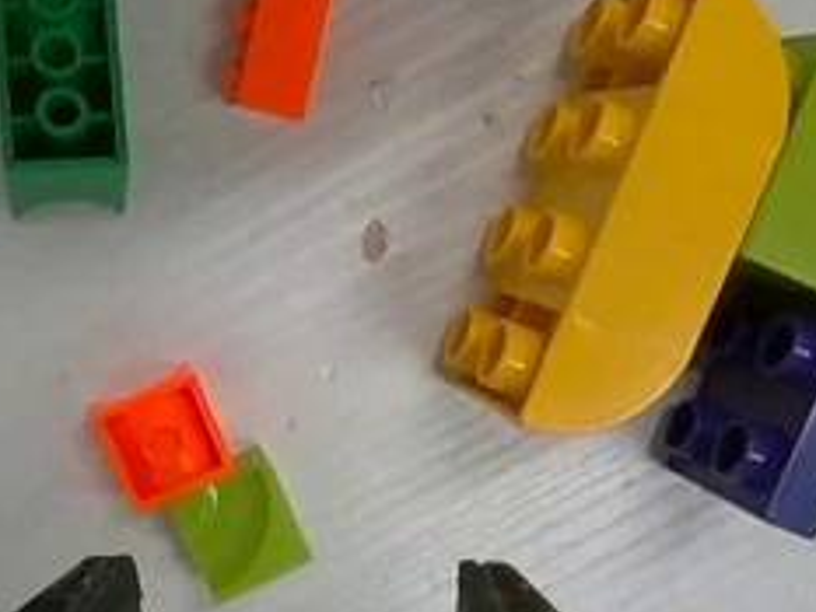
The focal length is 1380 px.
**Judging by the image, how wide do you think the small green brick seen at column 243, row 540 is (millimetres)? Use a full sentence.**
The estimated width of the small green brick seen at column 243, row 540 is 17 millimeters.

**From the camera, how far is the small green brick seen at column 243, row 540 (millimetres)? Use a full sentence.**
The estimated depth of the small green brick seen at column 243, row 540 from the camera is 197 millimeters.

